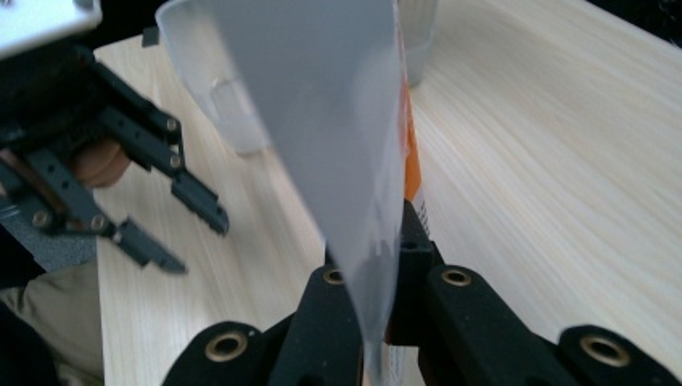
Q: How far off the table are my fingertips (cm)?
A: roughly 14.8 cm
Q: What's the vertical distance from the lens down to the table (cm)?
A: roughly 24.5 cm
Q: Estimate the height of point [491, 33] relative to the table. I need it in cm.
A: roughly 0.0 cm
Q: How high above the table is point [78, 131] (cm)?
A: roughly 12.4 cm
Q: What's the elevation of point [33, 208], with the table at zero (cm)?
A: roughly 11.8 cm
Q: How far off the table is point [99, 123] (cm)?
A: roughly 12.4 cm
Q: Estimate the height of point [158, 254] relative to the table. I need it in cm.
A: roughly 9.3 cm
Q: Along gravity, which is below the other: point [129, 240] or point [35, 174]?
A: point [129, 240]
